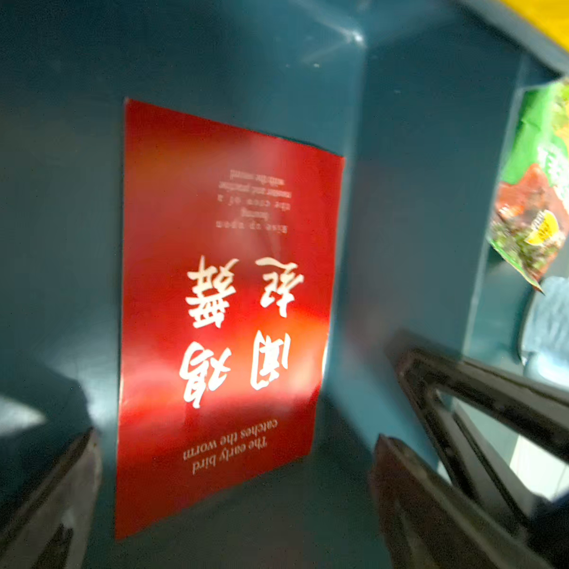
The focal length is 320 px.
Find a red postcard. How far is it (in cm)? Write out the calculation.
Pixel: (231, 194)
Edge pixels: (225, 488), (235, 127)
Size in the image = √((235 − 225)² + (488 − 127)²) = 361 px
Actual size ≈ 13.6 cm
Depth = focal length × actual size ÷ size in the image = 320 × 13.6 ÷ 361 = 12.1 cm
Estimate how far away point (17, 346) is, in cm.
8.8
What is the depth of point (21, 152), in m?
0.080
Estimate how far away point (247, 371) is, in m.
0.132
